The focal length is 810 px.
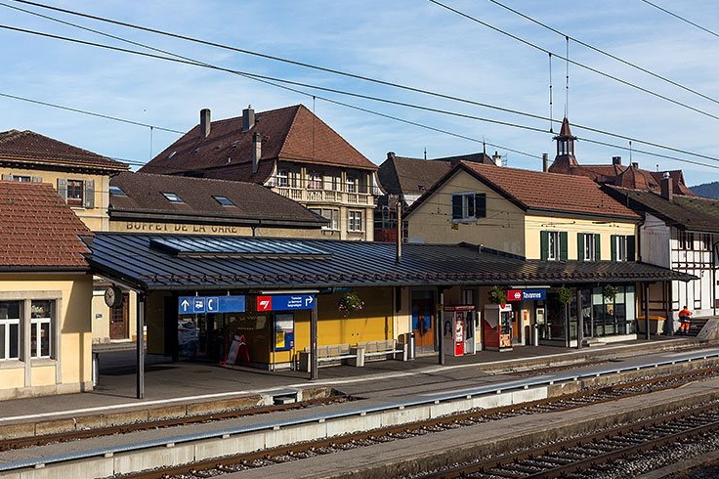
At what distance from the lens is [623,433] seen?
1714cm

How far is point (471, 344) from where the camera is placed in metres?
32.4

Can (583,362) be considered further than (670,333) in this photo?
No

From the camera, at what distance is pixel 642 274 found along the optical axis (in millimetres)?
38930

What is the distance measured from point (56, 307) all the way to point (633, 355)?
22.7 meters

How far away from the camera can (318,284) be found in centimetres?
2424

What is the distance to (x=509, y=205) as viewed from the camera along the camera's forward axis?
127 ft

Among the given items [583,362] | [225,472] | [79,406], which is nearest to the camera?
[225,472]

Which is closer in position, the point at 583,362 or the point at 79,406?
the point at 79,406

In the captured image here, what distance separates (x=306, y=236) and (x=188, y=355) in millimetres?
20629

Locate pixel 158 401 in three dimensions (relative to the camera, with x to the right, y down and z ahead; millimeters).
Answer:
(-4876, 3928, 19724)

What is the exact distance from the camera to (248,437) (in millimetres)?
14759

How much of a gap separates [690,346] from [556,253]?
7.52m

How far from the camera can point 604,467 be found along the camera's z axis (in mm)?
13945

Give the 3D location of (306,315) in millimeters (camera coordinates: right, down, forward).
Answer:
(-1808, 2572, 27544)

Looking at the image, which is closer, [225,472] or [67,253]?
[225,472]

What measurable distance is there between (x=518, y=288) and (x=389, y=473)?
20.3 m

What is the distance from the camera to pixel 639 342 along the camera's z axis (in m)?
38.3

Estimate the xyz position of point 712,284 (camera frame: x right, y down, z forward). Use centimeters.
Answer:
(2079, 267, 4745)

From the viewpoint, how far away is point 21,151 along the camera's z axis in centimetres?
3842

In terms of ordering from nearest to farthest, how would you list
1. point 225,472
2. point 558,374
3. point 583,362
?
point 225,472
point 558,374
point 583,362

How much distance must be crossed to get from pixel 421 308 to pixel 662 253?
18632 millimetres

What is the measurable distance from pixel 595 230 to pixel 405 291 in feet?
50.6
